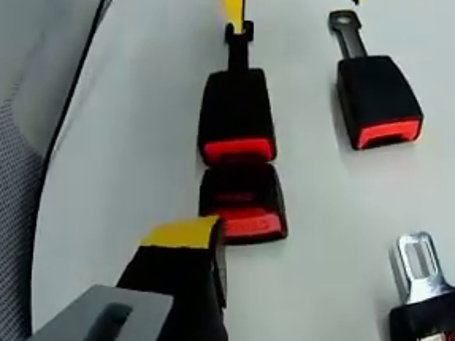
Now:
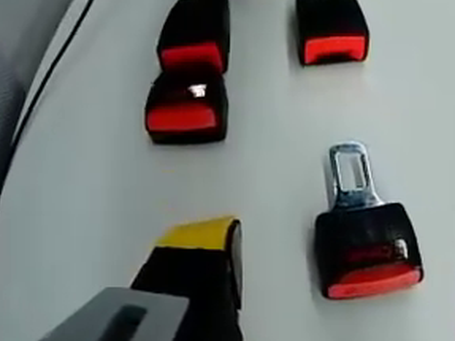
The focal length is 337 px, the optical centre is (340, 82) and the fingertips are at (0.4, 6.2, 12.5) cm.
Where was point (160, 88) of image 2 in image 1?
[211, 187]
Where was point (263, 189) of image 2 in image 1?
[333, 285]
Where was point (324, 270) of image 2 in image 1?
out of view
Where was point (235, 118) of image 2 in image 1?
[292, 211]
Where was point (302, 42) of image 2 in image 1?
[353, 126]
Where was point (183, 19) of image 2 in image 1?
[219, 105]
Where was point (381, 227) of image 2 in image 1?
[454, 311]
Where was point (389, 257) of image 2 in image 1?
out of view
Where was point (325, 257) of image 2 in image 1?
out of view
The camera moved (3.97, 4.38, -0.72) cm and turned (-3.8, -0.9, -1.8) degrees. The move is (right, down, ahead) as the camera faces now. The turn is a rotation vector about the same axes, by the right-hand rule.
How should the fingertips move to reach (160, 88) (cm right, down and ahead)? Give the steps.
In image 1: (211, 187)
Lens distortion: too large to triangulate
Depth by eye ≈ 18.8 cm
Right of the camera ≈ -11.2 cm
Down from the camera ≈ 0.3 cm
From the fingertips = (right, down, depth) - fingertips = (-11.2, 0.3, 18.8) - (0.4, 6.2, 12.5) = (-11.6, -5.9, 6.3) cm
Between the fingers? no
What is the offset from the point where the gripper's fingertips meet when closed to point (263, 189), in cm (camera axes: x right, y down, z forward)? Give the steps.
In image 1: (333, 285)
Lens distortion: large, but it mostly cancels out here
Without the rotation = (333, 285) rotated by (3.8, 0.9, 1.8) degrees = (333, 255)
Shift in x = 333 - 263 = 70 px
Pixels from centre = 333 - 340 = -7 px
Depth = (focal length * move right - pixels from centre * move ahead) / shift = (337 * 3.97 - (-7) * (-0.72)) / 70 = (1337.89 - 5.04) / 70 = 1332.85 / 70 = 19.0 cm
Right of the camera ≈ -4.6 cm
Down from the camera ≈ 6.4 cm
From the fingertips = (right, down, depth) - fingertips = (-4.6, 6.4, 19.0) - (0.4, 6.2, 12.5) = (-5.0, 0.2, 6.5) cm
Between the fingers? no
